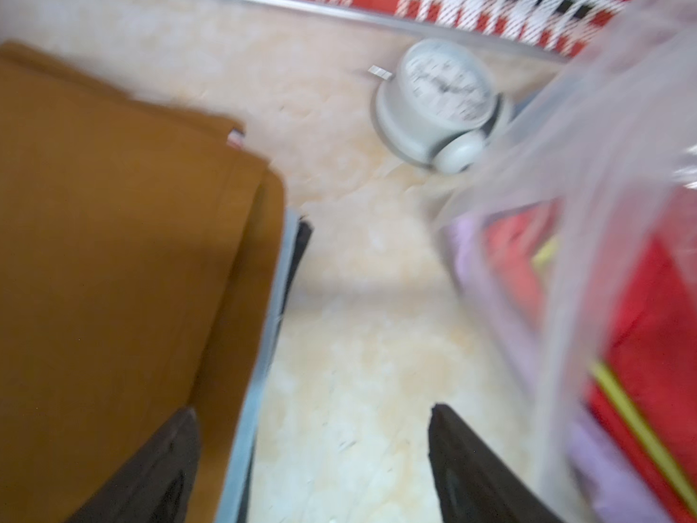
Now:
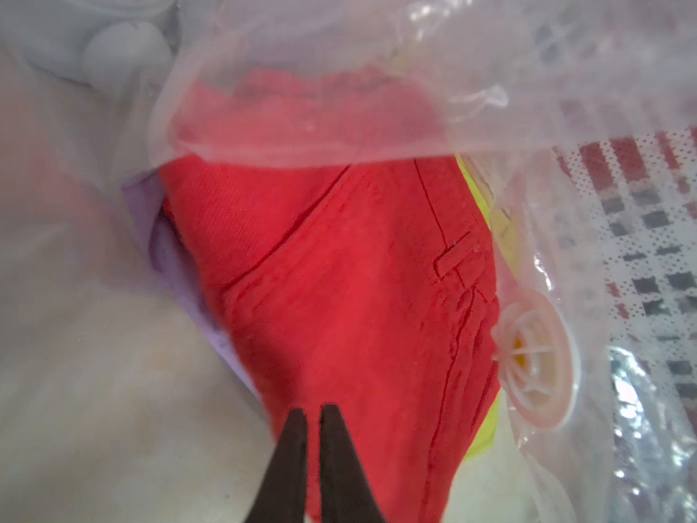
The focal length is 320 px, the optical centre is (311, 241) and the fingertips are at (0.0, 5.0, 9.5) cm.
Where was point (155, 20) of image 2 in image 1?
[479, 128]
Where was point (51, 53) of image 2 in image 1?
[418, 151]
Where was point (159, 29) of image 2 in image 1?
[480, 133]
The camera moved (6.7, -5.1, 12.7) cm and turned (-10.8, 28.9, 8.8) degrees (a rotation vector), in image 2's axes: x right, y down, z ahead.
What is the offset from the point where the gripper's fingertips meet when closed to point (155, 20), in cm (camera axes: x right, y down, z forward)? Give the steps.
Same point in image 1: (479, 128)
Lens distortion: small
Without the rotation = (479, 128) rotated by (10.8, -28.9, -8.8) degrees = (288, 59)
Parallax in x = 288 - 155 = 133 px
Pixels from centre = 288 - 311 = -23 px
Depth = (focal length * move right - pixels from centre * move ahead) / parallax = (320 * 6.7 - (-23) * 12.7) / 133 = (2144 - (-292.1)) / 133 = 2436.1 / 133 = 18.3 cm
Right of the camera: about -9.0 cm
Down from the camera: about -11.9 cm
Offset = (right, down, depth) - fingertips = (-9.0, -11.9, 18.3) - (0.0, 5.0, 9.5) = (-9.0, -16.9, 8.8) cm
Between the fingers? no
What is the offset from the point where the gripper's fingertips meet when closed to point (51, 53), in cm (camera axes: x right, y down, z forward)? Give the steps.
Same point in image 1: (418, 151)
Lens distortion: small
Without the rotation = (418, 151) rotated by (10.8, -28.9, -8.8) degrees = (233, 80)
Parallax in x = 233 - 51 = 182 px
Pixels from centre = 233 - 311 = -78 px
Depth = (focal length * move right - pixels from centre * move ahead) / parallax = (320 * 6.7 - (-78) * 12.7) / 182 = (2144 - (-990.6)) / 182 = 3134.6 / 182 = 17.2 cm
Right of the camera: about -14.0 cm
Down from the camera: about -9.5 cm
Offset = (right, down, depth) - fingertips = (-14.0, -9.5, 17.2) - (0.0, 5.0, 9.5) = (-14.0, -14.5, 7.7) cm
Between the fingers? no
